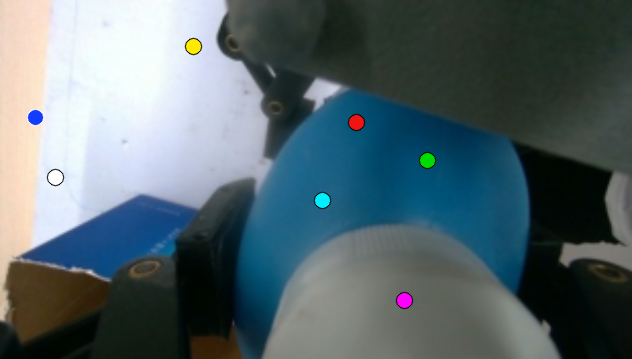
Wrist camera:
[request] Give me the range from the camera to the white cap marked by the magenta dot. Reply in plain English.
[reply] It's roughly 1.6 in from the lens.
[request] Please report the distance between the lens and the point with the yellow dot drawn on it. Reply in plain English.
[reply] About 13.3 in.
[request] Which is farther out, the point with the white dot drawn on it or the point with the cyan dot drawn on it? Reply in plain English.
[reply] The point with the white dot drawn on it, by depth.
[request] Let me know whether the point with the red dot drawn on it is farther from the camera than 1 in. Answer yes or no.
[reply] yes
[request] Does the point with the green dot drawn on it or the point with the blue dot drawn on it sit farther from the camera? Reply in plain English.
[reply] Looks like the point with the blue dot drawn on it.
